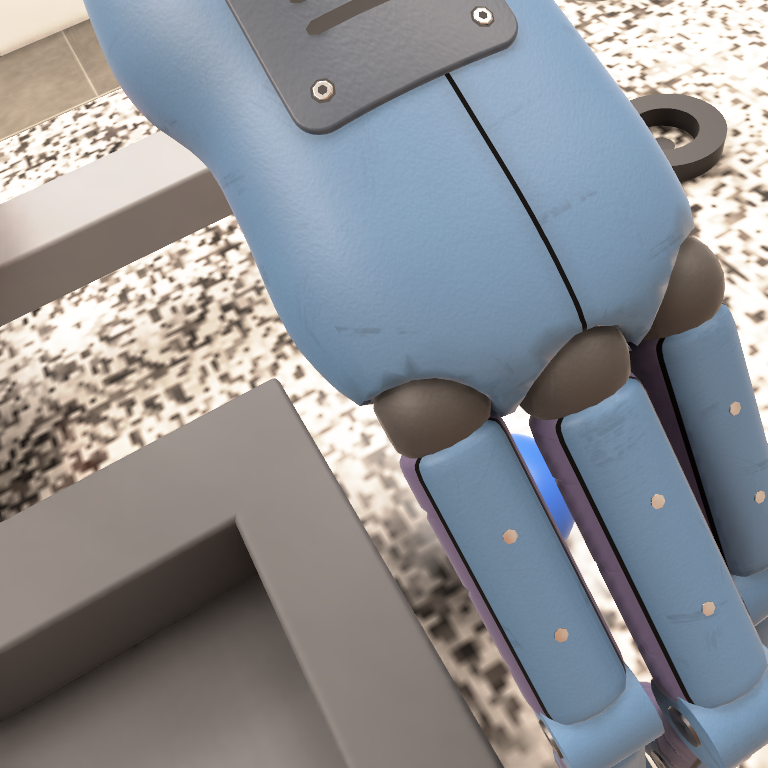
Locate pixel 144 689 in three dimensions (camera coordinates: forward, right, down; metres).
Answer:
(0.212, -0.070, 0.089)

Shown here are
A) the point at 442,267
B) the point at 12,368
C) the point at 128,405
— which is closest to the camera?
the point at 442,267

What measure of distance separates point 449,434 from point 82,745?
17.2 centimetres

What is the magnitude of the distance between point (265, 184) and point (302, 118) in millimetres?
10

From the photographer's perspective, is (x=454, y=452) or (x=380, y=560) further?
(x=380, y=560)

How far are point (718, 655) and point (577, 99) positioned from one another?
82mm

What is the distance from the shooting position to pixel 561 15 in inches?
4.17

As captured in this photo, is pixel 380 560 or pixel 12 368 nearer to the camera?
pixel 380 560

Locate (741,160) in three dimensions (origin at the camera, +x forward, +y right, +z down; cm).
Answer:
(33.9, 16.7, -10.4)

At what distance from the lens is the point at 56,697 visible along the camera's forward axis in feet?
0.705

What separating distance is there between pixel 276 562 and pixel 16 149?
0.387m

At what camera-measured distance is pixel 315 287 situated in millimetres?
97

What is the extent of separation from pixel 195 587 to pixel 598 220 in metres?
0.165

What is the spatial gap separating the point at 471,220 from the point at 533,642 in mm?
60

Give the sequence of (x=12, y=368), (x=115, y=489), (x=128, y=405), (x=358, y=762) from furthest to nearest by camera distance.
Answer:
(x=12, y=368)
(x=128, y=405)
(x=115, y=489)
(x=358, y=762)

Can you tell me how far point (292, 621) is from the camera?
0.589ft

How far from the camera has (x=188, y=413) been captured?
1.010 ft

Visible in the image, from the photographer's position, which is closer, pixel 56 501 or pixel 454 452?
pixel 454 452

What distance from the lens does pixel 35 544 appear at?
0.206 metres

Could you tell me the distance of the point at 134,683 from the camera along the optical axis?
0.213 metres

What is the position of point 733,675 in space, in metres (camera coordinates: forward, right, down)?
(0.106, 0.051, 0.043)

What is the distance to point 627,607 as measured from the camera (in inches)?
4.30

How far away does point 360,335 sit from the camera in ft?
0.314
